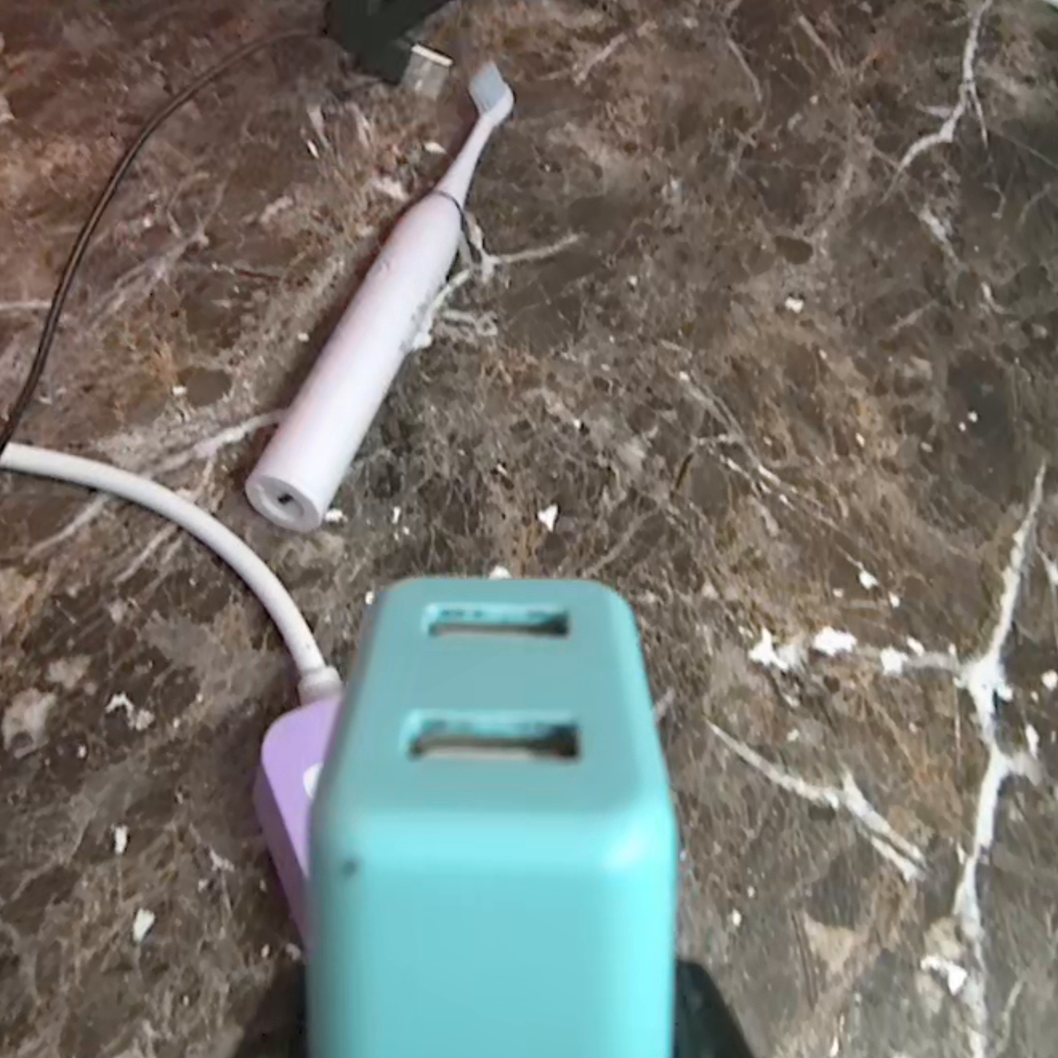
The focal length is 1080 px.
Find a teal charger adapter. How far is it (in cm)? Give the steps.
Location: (488, 874)
Opposite edges: (309, 972), (674, 981)
Apparent size = √((674 − 309)² + (981 − 972)²) = 365 px
True size ≈ 2.5 cm
Distance from the camera = focal length × true size ÷ apparent size = 1080 × 2.5 ÷ 365 = 7.4 cm
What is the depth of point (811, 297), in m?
0.441
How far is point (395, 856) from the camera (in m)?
0.070
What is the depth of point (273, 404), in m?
0.357
